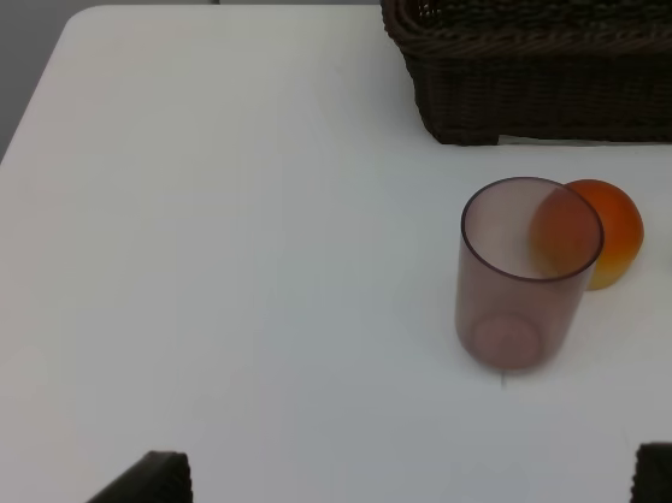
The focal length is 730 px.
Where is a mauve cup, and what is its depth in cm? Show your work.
Location: (532, 237)
Edges: (523, 368), (535, 179)
Size in the image = sqrt((535 - 523)^2 + (368 - 179)^2) = 189 px
True size ≈ 10.6 cm
Depth = focal length * true size / size in the image = 730 * 10.6 / 189 = 40.9 cm
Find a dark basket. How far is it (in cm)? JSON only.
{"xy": [620, 71], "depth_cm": 46.2}
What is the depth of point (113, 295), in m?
0.47
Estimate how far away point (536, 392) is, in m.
0.42
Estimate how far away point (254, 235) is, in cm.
49.2
